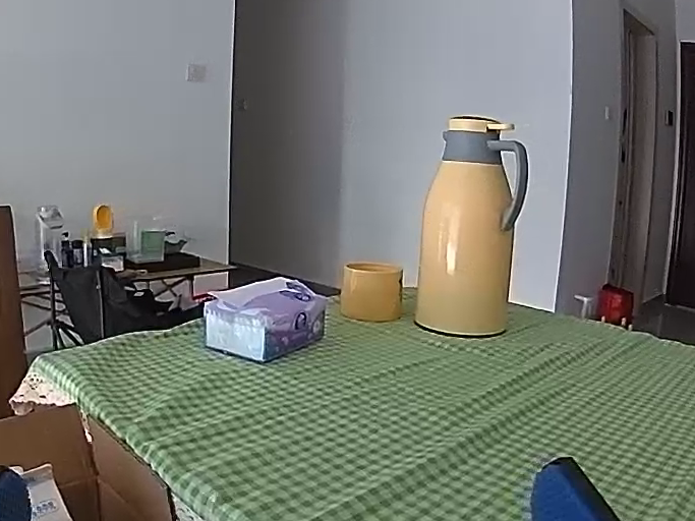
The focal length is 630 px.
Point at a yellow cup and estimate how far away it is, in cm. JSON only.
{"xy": [371, 286], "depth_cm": 94.4}
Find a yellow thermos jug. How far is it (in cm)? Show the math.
Location: (467, 231)
Opposite edges: (422, 219), (512, 232)
Size in the image = sqrt((512 - 422)^2 + (232 - 219)^2) = 91 px
Physical size: about 13.2 cm
Depth = focal length * physical size / size in the image = 630 * 13.2 / 91 = 91.4 cm
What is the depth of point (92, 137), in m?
2.712
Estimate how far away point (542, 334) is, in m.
0.885
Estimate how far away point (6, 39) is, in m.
2.342
